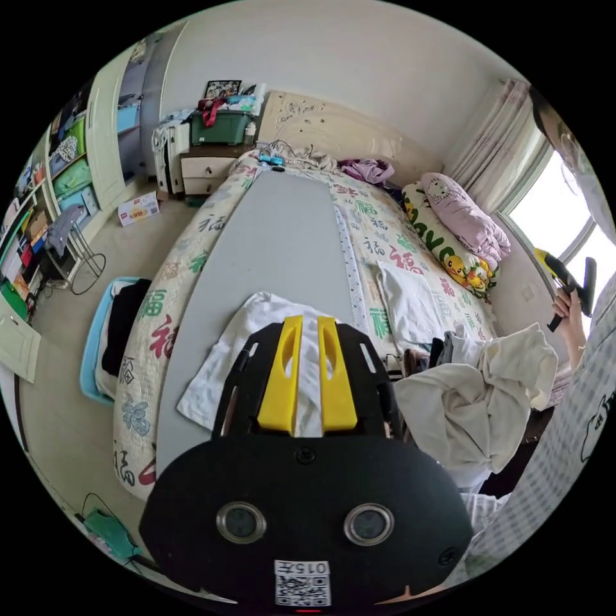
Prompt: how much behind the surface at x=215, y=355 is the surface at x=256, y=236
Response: 23.9 cm.

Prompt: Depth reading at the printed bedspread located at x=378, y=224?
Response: 97.3 cm.

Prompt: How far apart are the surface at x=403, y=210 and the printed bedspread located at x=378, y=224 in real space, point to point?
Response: 62.5 cm.

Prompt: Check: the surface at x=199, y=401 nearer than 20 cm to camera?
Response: Nope.

